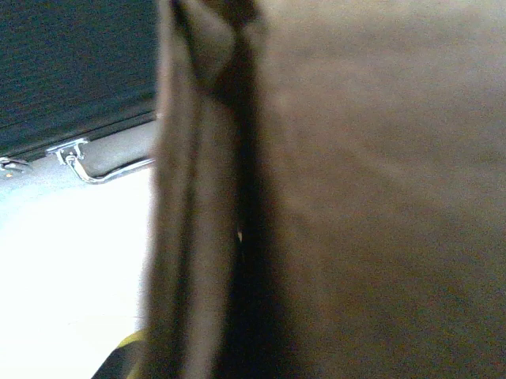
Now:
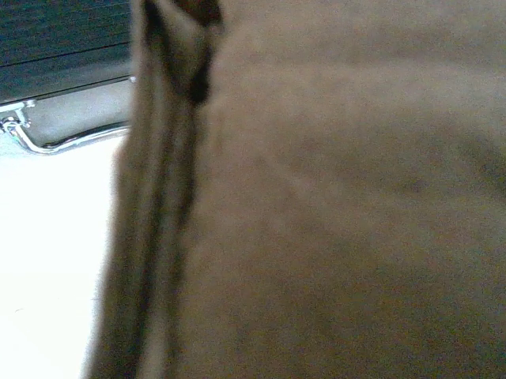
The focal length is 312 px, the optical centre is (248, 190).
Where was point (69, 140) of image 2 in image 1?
[113, 170]
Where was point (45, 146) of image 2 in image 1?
[97, 177]
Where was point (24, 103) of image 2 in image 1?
[80, 139]
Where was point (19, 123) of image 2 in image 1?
[76, 156]
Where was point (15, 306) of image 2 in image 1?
[67, 319]
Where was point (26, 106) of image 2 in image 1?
[81, 142]
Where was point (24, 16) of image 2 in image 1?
[80, 75]
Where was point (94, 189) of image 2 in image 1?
[133, 213]
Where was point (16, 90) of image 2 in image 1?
[72, 125]
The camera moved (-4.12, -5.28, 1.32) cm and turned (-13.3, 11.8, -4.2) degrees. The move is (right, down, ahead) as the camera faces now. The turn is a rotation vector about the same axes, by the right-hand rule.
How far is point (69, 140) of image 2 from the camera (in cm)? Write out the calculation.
In image 1: (113, 170)
Lens distortion: small
Without the rotation = (113, 170) rotated by (13.3, -11.8, 4.2) degrees = (23, 73)
Disparity in y = 73 - 140 = -67 px
Pixels from centre = 73 - 190 = -117 px
Depth = (focal length * move down - pixels from centre * move ahead) / disparity = (312 * (-5.28) - (-117) * 1.32) / (-67) = (-1647.36 - (-154.44)) / (-67) = -1492.92 / (-67) = 22.3 cm
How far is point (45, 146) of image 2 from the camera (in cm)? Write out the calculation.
In image 1: (97, 177)
Lens distortion: small
Without the rotation = (97, 177) rotated by (13.3, -11.8, 4.2) degrees = (2, 79)
Disparity in y = 79 - 146 = -67 px
Pixels from centre = 79 - 190 = -111 px
Depth = (focal length * move down - pixels from centre * move ahead) / disparity = (312 * (-5.28) - (-111) * 1.32) / (-67) = (-1647.36 - (-146.52)) / (-67) = -1500.84 / (-67) = 22.4 cm
